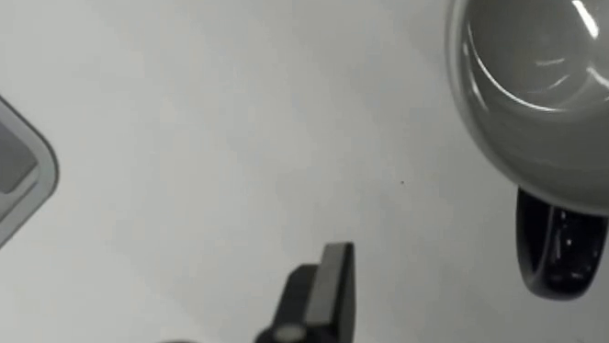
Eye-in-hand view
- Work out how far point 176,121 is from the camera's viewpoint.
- about 275 mm
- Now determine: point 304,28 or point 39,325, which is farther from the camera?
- point 39,325
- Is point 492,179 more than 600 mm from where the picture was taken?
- no
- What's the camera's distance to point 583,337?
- about 263 mm
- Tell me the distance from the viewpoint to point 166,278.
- about 296 mm
